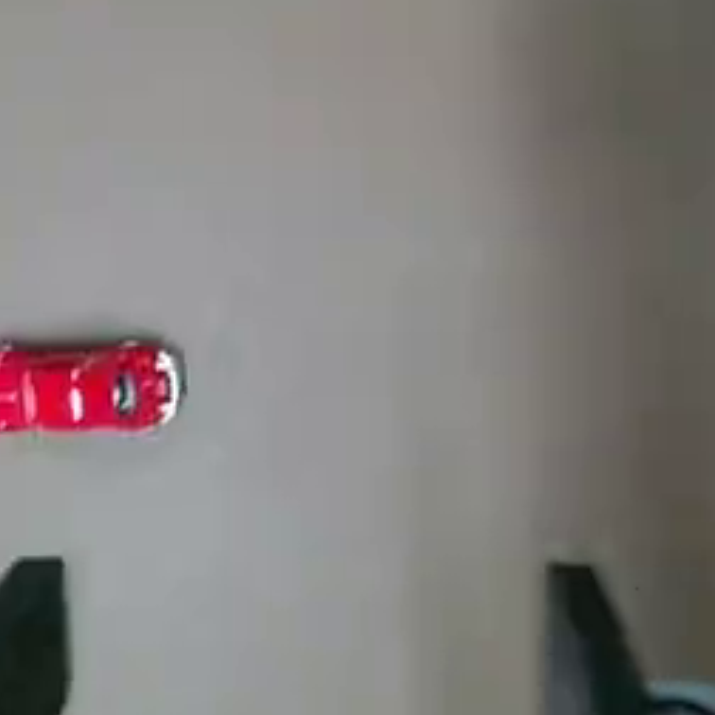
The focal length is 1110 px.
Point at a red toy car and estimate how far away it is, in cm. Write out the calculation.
Position in the image: (26, 390)
Edges: (73, 350), (73, 429)
Span in the image = 429 - 350 = 79 px
True span ≈ 4.2 cm
Distance = focal length · true span / span in the image = 1110 · 4.2 / 79 = 59.0 cm
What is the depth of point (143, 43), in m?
0.59
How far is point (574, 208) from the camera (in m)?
0.60
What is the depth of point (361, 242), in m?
0.60
